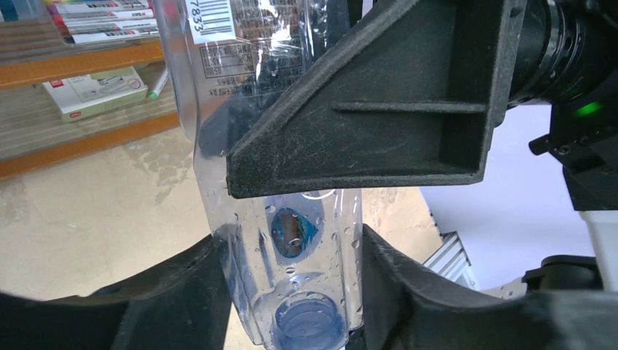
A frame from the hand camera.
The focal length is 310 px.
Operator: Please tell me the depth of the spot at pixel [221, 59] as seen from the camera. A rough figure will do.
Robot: Depth: 9 centimetres.
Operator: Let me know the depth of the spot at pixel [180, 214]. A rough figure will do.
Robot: Its depth is about 50 centimetres.
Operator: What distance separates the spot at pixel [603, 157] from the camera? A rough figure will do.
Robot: 16 centimetres from the camera.
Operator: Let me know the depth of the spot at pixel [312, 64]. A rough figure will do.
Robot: Estimated at 9 centimetres.
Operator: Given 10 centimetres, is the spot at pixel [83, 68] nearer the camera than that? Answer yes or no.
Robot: No
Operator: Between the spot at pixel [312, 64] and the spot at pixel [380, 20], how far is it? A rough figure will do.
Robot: About 2 centimetres.
